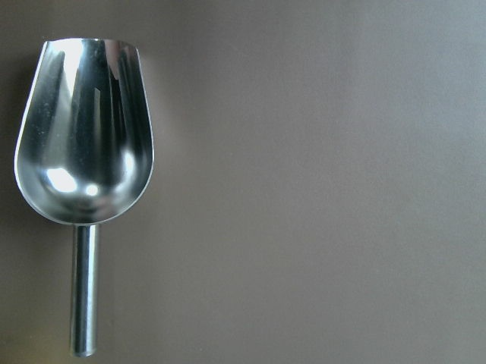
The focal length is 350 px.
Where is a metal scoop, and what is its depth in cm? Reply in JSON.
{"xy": [83, 151], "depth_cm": 27.5}
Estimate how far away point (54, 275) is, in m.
0.300
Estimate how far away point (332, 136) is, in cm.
31.0
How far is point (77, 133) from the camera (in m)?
0.273
